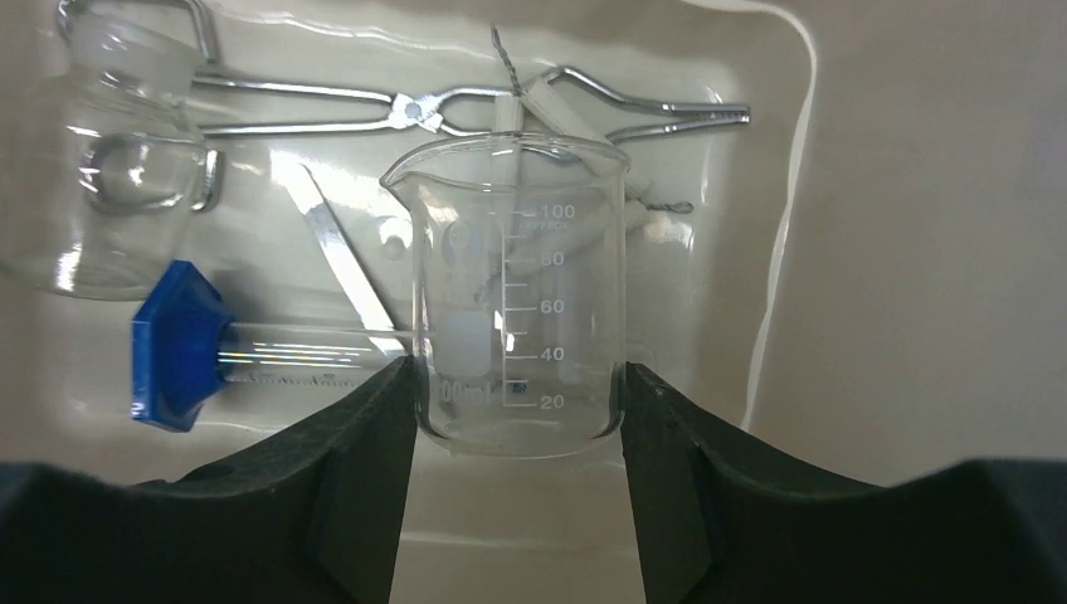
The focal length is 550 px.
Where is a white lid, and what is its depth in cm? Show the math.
Location: (112, 44)
Edges: (72, 32), (192, 72)
Span in the image = √((192 - 72)² + (72 - 32)²) = 126 px
Real span ≈ 4.2 cm
Distance = focal length × real span / span in the image = 550 × 4.2 / 126 = 18.3 cm
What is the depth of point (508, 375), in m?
0.12
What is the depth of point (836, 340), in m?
0.15
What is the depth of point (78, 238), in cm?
19.9
